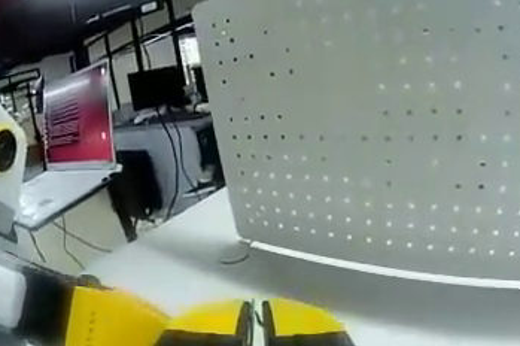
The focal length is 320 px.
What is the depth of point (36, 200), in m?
0.560
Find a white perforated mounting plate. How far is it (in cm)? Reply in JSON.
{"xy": [479, 106], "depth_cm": 23.7}
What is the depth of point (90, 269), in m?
0.479
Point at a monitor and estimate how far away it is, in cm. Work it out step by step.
Location: (158, 87)
Edges: (155, 69), (159, 105)
Size in the image = √((159 − 155)² + (105 − 69)²) = 36 px
Real size ≈ 34.4 cm
Depth = focal length × real size ÷ size in the image = 320 × 34.4 ÷ 36 = 305.8 cm
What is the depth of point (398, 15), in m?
0.257
